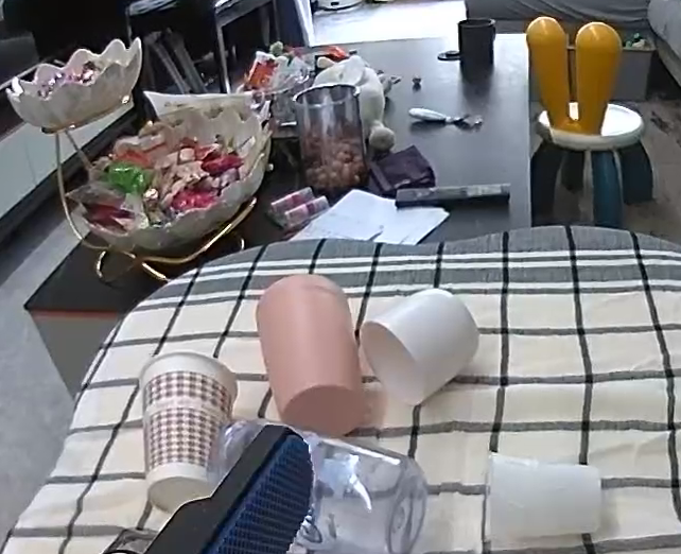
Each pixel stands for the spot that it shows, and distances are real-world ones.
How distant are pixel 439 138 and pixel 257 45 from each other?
2.522 meters

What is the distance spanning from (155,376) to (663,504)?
33.7 cm

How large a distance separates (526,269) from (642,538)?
29.4cm

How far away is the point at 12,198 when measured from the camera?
184.6cm

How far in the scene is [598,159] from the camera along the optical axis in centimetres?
142.8

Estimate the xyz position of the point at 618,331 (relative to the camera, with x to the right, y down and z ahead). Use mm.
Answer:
(215, 44, 474)

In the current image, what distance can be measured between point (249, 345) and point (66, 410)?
0.944 metres

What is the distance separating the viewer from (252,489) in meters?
0.098

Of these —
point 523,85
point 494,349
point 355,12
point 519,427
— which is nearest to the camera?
point 519,427

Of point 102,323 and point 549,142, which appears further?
point 549,142

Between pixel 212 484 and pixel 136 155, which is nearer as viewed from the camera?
pixel 212 484

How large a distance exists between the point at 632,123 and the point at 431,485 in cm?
129.5

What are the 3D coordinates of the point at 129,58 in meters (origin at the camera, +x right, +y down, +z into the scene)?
(-0.294, -0.274, 0.802)

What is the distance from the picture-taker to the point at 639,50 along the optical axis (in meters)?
2.126

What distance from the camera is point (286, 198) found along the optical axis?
929 mm

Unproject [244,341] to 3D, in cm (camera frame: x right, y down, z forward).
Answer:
(-8.4, 5.4, 55.7)

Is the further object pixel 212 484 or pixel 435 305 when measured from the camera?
pixel 435 305

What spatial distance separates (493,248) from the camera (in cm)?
60.2

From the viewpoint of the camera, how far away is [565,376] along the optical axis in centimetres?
45.0

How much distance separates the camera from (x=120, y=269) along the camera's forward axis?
2.907 feet

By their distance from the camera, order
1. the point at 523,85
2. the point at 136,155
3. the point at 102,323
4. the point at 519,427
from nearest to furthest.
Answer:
1. the point at 519,427
2. the point at 102,323
3. the point at 136,155
4. the point at 523,85

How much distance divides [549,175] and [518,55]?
0.309 meters

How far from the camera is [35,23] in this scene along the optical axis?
2.326m
